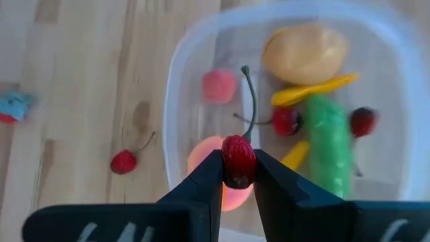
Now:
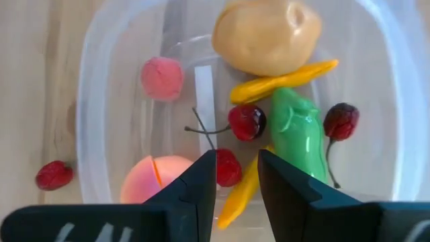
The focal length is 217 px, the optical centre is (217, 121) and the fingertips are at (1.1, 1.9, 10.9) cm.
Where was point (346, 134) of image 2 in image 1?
[368, 131]
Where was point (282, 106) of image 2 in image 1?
[315, 108]
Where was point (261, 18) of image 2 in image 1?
[302, 41]
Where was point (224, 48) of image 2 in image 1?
[272, 63]
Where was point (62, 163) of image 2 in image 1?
[130, 152]
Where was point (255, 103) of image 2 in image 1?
[293, 106]
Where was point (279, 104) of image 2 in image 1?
[313, 107]
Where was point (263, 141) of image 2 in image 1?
[297, 137]
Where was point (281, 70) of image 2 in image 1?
[315, 80]
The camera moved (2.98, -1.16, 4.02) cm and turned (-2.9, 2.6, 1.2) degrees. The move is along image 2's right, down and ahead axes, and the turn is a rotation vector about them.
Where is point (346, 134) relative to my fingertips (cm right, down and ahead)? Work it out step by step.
In image 1: (368, 131)
Lens distortion: small
With the camera's turn undone = (368, 131) rotated by (2.9, -2.6, -1.2) degrees = (354, 117)
Shift in y = 117 - 134 = -17 px
Pixels from centre = 117 - 121 = -4 px
Depth = (focal length * move down - pixels from centre * move ahead) / shift = (217 * (-1.16) - (-4) * 4.02) / (-17) = (-251.72 - (-16.08)) / (-17) = -235.64 / (-17) = 13.9 cm
Right of the camera = (x - centre x) * depth / focal length = (346 - 217) * 13.9 / 217 = 8.3 cm
Down from the camera = (y - centre y) * depth / focal length = (134 - 121) * 13.9 / 217 = 0.8 cm
Offset = (right, down, depth) - fingertips = (8.3, 0.8, 13.9) - (1.1, 1.9, 10.9) = (7.2, -1.1, 3.0) cm
Between the fingers? no
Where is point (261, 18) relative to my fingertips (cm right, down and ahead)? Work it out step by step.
In image 1: (302, 41)
Lens distortion: small
With the camera's turn undone = (302, 41) rotated by (2.9, -2.6, -1.2) degrees = (291, 28)
Shift in x = 291 - 261 = 30 px
Pixels from centre = 291 - 217 = 74 px
Depth = (focal length * move right - pixels from centre * move ahead) / shift = (217 * 2.98 - 74 * 4.02) / 30 = (646.66 - 297.48) / 30 = 349.18 / 30 = 11.6 cm
Right of the camera = (x - centre x) * depth / focal length = (261 - 217) * 11.6 / 217 = 2.4 cm
Down from the camera = (y - centre y) * depth / focal length = (18 - 121) * 11.6 / 217 = -5.5 cm
Offset = (right, down, depth) - fingertips = (2.4, -5.5, 11.6) - (1.1, 1.9, 10.9) = (1.3, -7.4, 0.7) cm
Between the fingers? no
